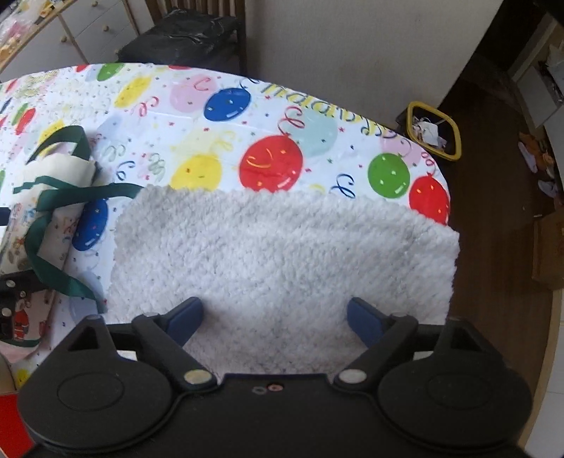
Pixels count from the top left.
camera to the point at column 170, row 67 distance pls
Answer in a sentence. It's about 21.0 cm away.
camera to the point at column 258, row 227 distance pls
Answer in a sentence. It's about 16.2 cm away.
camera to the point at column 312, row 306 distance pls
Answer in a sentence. It's about 15.1 cm away.
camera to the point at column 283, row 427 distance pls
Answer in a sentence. It's about 4.2 cm away.
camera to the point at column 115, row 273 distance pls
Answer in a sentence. It's about 15.8 cm away.
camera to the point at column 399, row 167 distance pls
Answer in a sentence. It's about 18.3 cm away.
